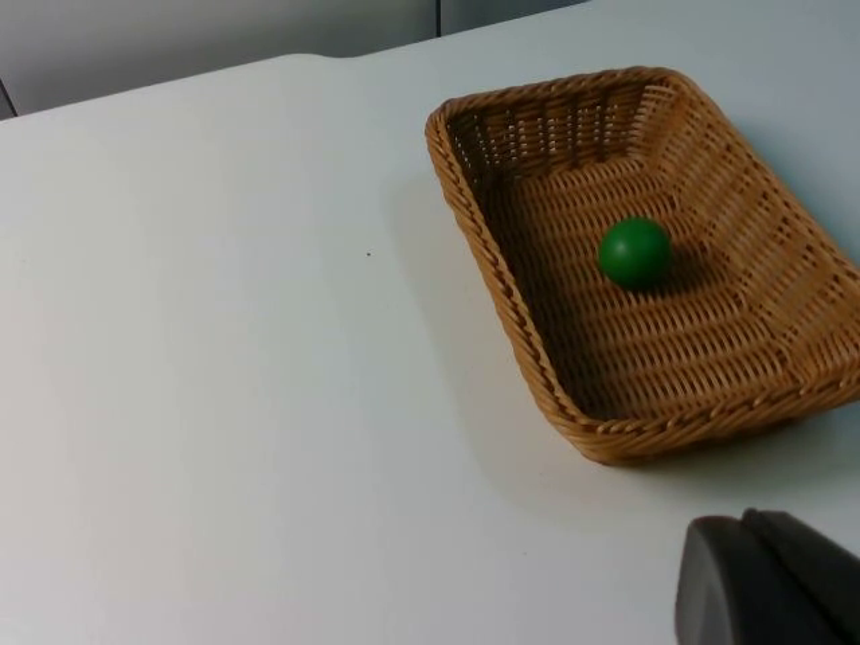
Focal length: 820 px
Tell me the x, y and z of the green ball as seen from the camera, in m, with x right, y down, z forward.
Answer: (0.121, -0.049, 0.502)
